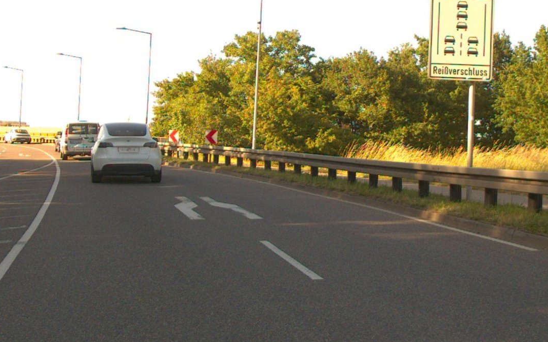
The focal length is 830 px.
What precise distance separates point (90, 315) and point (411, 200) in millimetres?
10156

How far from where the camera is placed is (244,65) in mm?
62438

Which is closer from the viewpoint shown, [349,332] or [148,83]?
[349,332]

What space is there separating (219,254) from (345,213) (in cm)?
563

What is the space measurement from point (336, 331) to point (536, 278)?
319 centimetres

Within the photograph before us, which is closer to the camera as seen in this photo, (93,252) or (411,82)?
(93,252)

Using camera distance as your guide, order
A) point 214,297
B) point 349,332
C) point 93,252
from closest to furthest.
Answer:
1. point 349,332
2. point 214,297
3. point 93,252

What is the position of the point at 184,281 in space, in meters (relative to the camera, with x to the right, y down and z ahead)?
(-0.90, 1.05, 8.34)

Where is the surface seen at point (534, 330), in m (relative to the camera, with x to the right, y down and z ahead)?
(1.96, 1.15, 6.40)

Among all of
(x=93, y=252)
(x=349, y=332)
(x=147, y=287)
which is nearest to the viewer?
(x=349, y=332)

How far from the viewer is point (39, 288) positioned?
25.9 feet

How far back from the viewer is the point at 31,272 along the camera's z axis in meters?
8.74

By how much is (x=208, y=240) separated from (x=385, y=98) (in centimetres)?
4677

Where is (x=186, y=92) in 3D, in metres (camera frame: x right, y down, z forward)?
(-6.48, -5.50, 60.62)

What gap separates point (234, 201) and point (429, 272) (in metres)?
9.03

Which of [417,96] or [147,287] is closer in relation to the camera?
[147,287]

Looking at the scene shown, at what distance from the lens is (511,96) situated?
59.6 m

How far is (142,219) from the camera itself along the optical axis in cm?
1408

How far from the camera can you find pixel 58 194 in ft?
62.1

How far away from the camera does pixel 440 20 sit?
54.3 feet

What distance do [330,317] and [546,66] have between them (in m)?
54.9

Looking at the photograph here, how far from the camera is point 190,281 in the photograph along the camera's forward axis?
836 centimetres

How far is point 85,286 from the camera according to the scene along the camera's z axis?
8.01m
